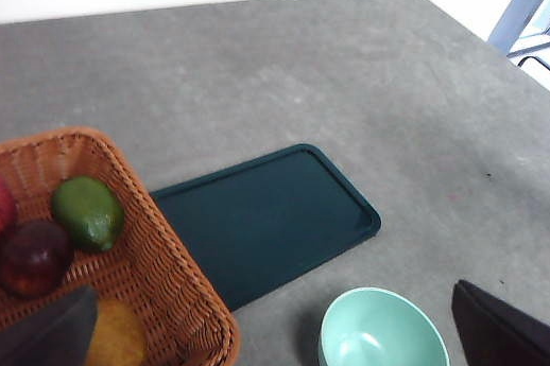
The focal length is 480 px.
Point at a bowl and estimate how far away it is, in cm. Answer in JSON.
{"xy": [382, 354], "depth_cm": 47.8}
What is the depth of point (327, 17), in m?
0.938
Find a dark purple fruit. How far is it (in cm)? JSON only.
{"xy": [33, 255], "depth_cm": 38.8}
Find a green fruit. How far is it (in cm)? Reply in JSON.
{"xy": [85, 207], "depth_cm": 43.5}
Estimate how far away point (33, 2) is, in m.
0.686
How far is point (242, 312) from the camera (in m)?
0.475
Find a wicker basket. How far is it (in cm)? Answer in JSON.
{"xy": [149, 271], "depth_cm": 44.8}
